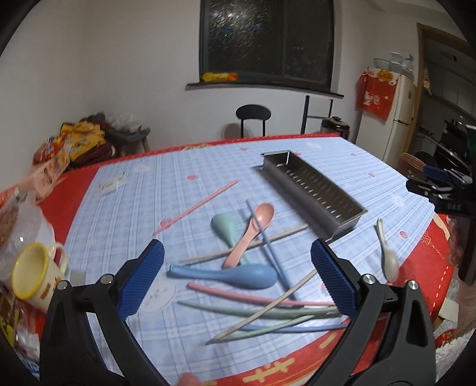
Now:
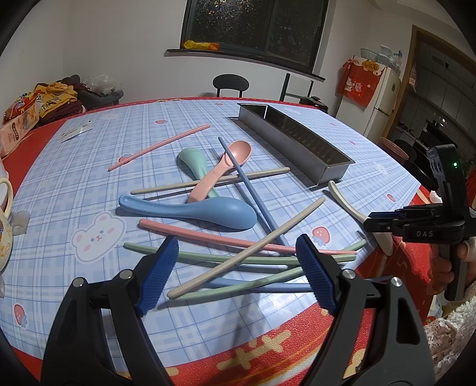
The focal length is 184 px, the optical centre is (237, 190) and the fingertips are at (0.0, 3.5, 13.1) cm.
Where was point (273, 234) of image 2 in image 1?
[289, 292]
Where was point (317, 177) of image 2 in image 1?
[332, 231]
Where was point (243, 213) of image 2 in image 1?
[266, 275]
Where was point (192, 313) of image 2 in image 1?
[228, 347]
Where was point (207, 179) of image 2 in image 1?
[239, 248]
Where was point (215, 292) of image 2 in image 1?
[245, 334]
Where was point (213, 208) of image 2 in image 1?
[243, 273]
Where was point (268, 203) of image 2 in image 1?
[286, 263]
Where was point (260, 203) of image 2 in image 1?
[280, 265]
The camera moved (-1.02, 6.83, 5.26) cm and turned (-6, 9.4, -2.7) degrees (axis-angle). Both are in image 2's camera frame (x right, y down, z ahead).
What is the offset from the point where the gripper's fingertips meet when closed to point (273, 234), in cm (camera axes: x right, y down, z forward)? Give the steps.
In image 1: (289, 292)
Lens distortion: too large to triangulate
Estimated depth: about 16.4 cm
Right of the camera = (x - centre x) * depth / focal length = (273 - 237) * 16.4 / 184 = 3.2 cm
Down from the camera = (y - centre y) * depth / focal length = (234 - 190) * 16.4 / 184 = 3.9 cm
From the fingertips = (right, down, depth) - fingertips = (3.2, 3.9, 16.4) - (0.0, 3.5, 13.1) = (3.2, 0.4, 3.3) cm
Between the fingers? no
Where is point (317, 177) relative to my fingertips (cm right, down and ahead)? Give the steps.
In image 1: (332, 231)
Lens distortion: too large to triangulate
Estimated depth: about 26.4 cm
Right of the camera: about 12.3 cm
Down from the camera: about -2.0 cm
From the fingertips = (right, down, depth) - fingertips = (12.3, -2.0, 26.4) - (0.0, 3.5, 13.1) = (12.3, -5.5, 13.3) cm
Between the fingers? no
